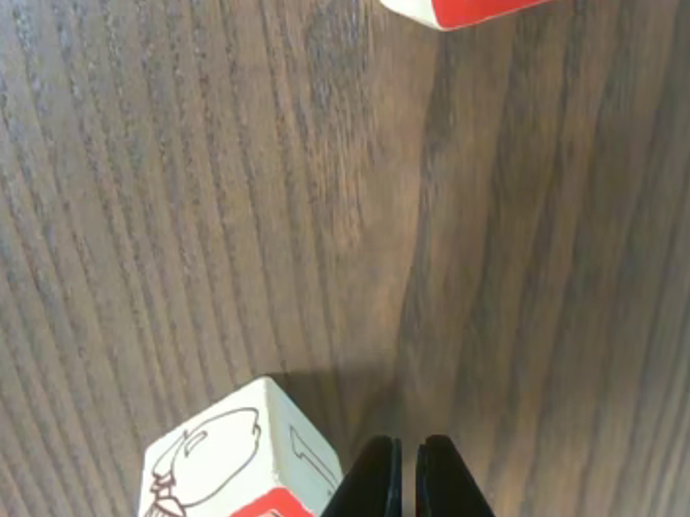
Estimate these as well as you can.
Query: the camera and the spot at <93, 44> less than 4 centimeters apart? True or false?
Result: False.
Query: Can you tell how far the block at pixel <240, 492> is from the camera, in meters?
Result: 0.109 meters.
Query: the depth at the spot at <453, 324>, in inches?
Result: 5.3 inches.
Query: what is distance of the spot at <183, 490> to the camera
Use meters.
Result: 0.117 meters.
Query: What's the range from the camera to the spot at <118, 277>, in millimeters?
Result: 117 millimeters.
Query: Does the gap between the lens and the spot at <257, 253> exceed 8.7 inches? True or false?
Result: False.
